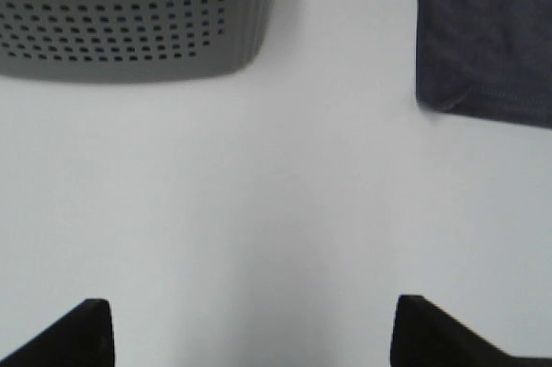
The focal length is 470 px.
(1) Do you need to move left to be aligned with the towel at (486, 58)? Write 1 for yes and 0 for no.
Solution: 0
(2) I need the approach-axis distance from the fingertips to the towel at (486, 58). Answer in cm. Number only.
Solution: 31
